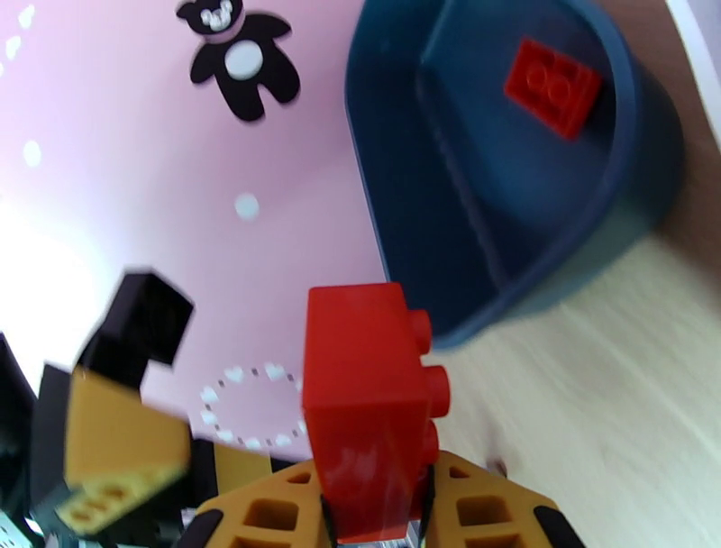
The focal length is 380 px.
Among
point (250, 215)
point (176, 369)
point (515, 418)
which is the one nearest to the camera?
point (515, 418)

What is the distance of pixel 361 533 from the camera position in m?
0.07

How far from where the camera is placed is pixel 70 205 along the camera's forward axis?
276mm

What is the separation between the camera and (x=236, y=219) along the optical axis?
13.51 inches

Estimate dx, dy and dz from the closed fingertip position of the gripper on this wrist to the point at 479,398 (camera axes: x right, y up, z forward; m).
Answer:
(0.067, -0.025, 0.141)

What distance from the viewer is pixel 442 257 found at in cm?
20.9

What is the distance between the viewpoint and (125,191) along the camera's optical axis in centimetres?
29.2

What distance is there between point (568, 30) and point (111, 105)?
0.35m

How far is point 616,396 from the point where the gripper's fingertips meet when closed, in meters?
0.11

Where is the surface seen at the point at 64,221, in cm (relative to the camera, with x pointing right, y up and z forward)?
(-31.5, 6.4, 28.0)

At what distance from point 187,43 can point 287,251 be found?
23.1cm

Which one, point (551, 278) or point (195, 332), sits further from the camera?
point (195, 332)

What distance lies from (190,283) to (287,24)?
270 millimetres

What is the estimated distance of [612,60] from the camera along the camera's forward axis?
0.06 metres

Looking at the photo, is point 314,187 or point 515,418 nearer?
point 515,418

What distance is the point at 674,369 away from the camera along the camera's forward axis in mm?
104

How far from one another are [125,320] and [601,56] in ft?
0.84

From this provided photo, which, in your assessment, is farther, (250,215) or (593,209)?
(250,215)

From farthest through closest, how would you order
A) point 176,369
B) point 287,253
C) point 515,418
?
point 176,369 → point 287,253 → point 515,418

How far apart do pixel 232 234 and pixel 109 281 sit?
0.15m

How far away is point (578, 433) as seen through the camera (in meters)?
0.15

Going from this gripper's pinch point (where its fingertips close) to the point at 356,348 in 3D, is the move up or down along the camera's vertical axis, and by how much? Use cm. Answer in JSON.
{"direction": "up", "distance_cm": 3.8}

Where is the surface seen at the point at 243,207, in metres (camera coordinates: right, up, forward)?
(-0.122, 0.071, 0.339)

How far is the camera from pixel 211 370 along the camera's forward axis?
0.42 metres

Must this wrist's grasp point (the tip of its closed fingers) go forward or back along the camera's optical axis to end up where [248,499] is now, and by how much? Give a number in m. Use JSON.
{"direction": "back", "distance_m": 0.024}

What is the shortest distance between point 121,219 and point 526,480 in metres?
0.40

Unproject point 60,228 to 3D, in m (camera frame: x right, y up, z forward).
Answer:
(-0.323, 0.057, 0.282)
